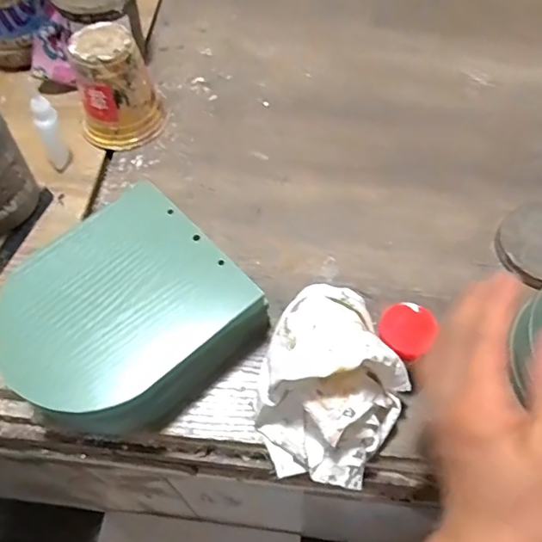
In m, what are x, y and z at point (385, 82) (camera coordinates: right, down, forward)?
(0.129, -0.212, 0.596)

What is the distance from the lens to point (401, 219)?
504 millimetres

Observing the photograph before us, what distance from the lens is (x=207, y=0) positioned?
2.243ft

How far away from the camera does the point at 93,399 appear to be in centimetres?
35.6

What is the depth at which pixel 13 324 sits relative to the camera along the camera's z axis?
37.3 centimetres

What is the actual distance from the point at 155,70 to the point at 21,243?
0.866ft

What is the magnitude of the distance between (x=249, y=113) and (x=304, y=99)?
2.55 inches

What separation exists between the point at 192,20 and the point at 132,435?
0.51m

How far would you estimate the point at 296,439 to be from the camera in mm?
391

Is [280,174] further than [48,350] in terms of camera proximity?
Yes

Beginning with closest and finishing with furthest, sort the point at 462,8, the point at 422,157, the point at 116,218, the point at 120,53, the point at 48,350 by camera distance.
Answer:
the point at 48,350 → the point at 116,218 → the point at 120,53 → the point at 422,157 → the point at 462,8

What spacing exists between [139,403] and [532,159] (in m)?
0.45

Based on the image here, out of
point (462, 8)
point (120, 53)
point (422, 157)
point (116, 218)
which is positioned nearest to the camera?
point (116, 218)

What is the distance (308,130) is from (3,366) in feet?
1.20

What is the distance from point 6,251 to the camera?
485 millimetres

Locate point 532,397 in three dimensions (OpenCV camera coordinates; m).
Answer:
(0.121, 0.059, 0.245)

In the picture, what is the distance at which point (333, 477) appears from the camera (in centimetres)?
37.8

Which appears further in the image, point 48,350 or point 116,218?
point 116,218

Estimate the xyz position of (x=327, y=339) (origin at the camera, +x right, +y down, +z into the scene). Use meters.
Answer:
(0.038, 0.046, 0.353)

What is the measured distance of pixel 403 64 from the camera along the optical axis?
23.92 inches

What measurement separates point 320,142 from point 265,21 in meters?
0.21

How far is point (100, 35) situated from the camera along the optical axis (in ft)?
1.65
